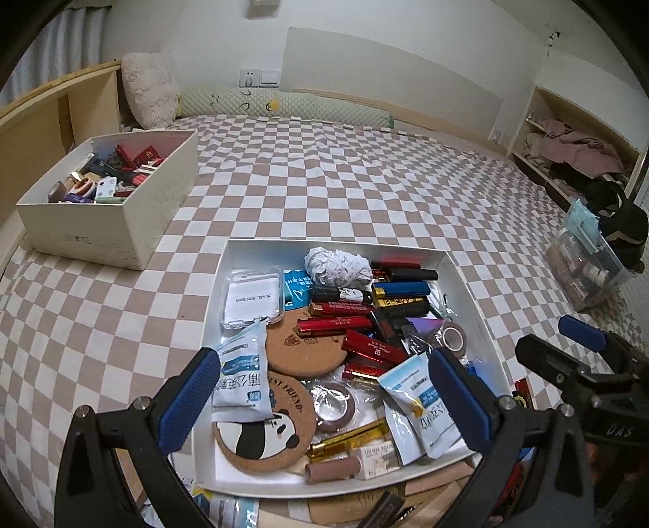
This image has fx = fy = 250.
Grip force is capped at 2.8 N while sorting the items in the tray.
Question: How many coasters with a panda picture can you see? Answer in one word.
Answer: One

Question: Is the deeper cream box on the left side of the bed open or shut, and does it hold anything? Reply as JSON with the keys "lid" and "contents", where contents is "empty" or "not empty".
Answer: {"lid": "open", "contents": "not empty"}

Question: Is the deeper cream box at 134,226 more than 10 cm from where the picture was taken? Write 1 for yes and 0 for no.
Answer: 1

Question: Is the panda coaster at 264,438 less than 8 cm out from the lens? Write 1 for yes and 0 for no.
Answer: 0

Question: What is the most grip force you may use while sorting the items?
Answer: 2.8 N

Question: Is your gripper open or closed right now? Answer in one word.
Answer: Open

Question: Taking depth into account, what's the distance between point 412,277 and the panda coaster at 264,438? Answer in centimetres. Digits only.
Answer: 27.3

